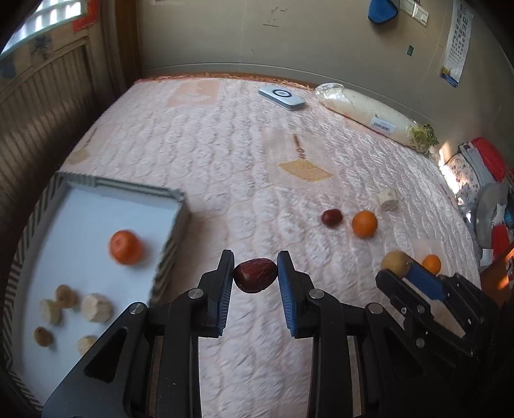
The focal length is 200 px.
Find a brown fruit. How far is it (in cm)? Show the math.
Location: (254, 275)
Opposite edges: (250, 259), (261, 290)
Apparent span = √((261 − 250)² + (290 − 259)²) = 33 px
Actual span ≈ 1.9 cm
Distance from the camera = focal length × actual span ÷ apparent span = 200 × 1.9 ÷ 33 = 11.5 cm
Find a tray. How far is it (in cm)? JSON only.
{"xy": [111, 208], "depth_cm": 19.5}
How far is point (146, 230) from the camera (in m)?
0.188
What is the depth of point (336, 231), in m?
0.217
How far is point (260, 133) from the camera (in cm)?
30.1
